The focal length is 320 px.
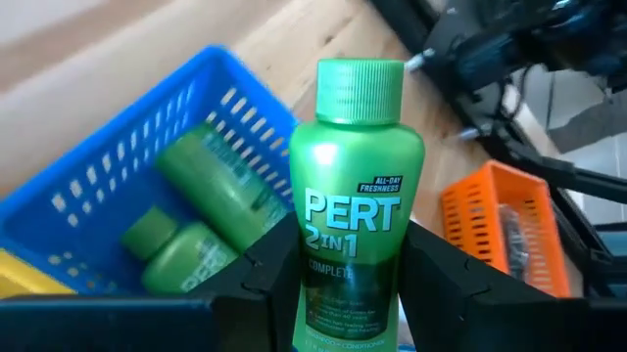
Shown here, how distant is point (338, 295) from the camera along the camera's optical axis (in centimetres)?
8.7

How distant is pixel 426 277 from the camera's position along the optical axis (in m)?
0.074

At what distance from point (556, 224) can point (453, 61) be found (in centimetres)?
28.8

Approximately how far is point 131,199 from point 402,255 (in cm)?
12.9

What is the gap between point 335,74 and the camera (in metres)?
0.077

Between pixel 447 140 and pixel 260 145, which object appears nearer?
pixel 260 145

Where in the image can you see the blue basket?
(88, 185)

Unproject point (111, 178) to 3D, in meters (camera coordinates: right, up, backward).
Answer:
(-0.084, 0.000, -0.129)

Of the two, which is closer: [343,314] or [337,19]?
[343,314]

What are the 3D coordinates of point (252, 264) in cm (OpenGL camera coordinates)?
(-1.4, -1.9, -6.9)

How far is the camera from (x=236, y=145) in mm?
177

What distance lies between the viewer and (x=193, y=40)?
7.80 inches

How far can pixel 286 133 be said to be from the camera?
16.0 centimetres

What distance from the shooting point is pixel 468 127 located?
36.0cm

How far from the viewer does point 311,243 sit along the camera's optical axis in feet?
0.286

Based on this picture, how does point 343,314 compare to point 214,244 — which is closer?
point 343,314

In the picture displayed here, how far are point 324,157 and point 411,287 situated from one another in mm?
41

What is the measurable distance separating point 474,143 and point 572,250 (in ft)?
0.811
